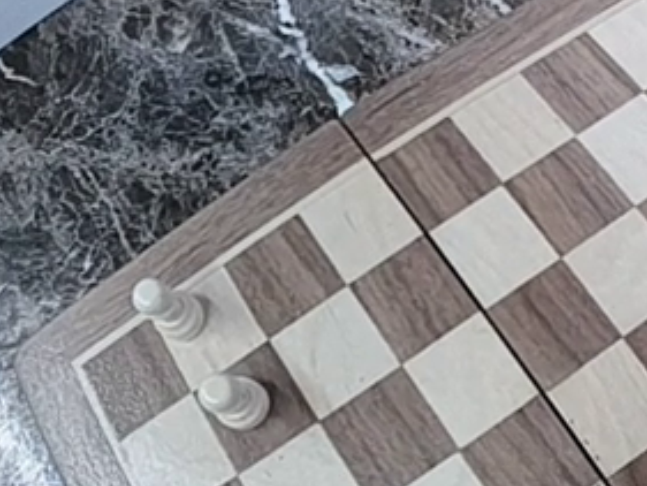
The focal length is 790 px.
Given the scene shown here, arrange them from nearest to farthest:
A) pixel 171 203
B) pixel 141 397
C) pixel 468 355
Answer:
pixel 468 355, pixel 141 397, pixel 171 203

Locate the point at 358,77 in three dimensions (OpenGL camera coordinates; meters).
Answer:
(0.013, 0.064, -0.302)

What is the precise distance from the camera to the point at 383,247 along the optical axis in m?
0.245

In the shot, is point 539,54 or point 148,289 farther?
point 539,54

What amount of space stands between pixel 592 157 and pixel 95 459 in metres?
0.187

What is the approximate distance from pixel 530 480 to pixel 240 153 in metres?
0.163

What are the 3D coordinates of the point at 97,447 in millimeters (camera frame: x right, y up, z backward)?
(-74, -66, -244)

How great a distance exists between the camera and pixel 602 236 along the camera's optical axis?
0.230m

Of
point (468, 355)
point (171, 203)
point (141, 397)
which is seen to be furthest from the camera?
point (171, 203)

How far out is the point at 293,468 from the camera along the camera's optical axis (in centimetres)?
22.6

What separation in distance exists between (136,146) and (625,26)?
0.634 ft

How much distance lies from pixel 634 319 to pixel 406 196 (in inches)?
3.17

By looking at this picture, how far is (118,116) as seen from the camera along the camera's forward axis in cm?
32.3

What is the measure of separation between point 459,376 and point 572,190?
0.069 metres

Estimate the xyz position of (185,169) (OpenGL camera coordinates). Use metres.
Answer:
(-0.054, 0.029, -0.305)

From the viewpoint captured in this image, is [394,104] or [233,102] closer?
[394,104]

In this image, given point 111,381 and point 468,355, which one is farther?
point 111,381

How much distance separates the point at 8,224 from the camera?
317 millimetres

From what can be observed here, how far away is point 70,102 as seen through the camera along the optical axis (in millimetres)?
333

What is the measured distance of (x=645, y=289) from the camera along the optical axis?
22.1cm

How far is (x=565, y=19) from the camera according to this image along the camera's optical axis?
262 millimetres

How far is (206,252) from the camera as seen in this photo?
260mm
